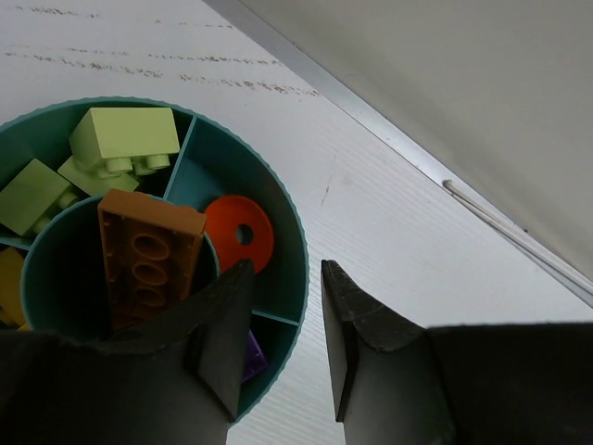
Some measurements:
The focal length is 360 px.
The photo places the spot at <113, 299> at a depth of 144 mm.
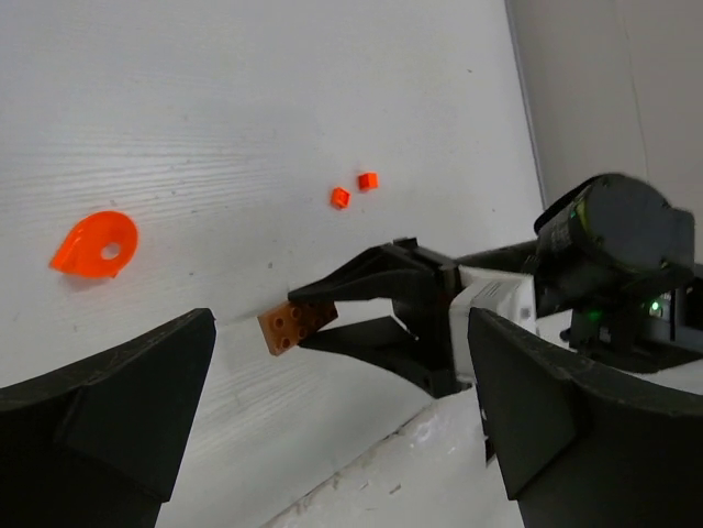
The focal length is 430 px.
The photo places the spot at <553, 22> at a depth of 754 mm.
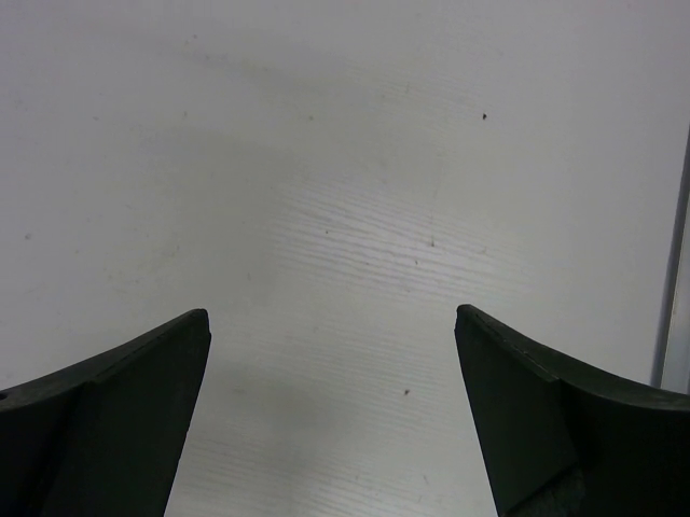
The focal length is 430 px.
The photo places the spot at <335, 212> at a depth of 296 mm.
